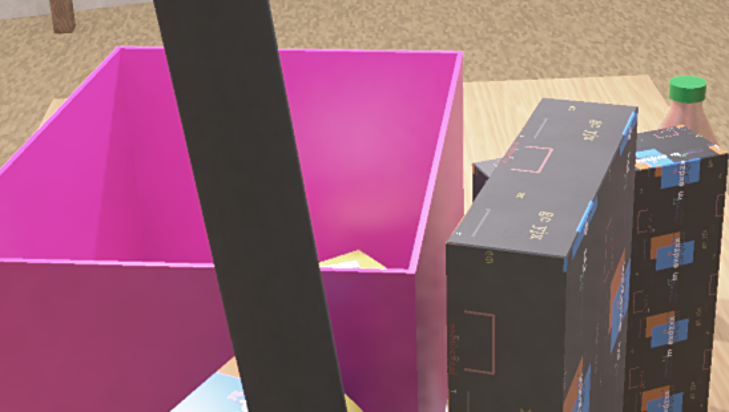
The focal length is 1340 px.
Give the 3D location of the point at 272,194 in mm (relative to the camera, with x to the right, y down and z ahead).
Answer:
(-38, -5, 554)

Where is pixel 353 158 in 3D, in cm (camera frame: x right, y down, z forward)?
(-1.0, -4.2, 118.2)

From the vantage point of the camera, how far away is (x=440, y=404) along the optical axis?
0.985m

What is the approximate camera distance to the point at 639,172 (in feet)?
2.881

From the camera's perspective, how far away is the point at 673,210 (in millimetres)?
901

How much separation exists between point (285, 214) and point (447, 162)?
0.444m

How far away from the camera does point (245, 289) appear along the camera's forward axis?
571mm

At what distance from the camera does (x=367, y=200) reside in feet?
3.929

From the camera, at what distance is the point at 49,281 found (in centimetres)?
80.8

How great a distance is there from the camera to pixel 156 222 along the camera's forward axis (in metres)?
1.236

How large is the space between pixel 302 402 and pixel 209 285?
213mm

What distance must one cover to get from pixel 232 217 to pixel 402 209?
64.7 cm

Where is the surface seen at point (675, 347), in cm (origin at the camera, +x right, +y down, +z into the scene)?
(22.3, 10.2, 95.0)

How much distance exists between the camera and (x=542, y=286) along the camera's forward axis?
2.035 feet

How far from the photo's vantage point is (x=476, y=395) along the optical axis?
25.92 inches
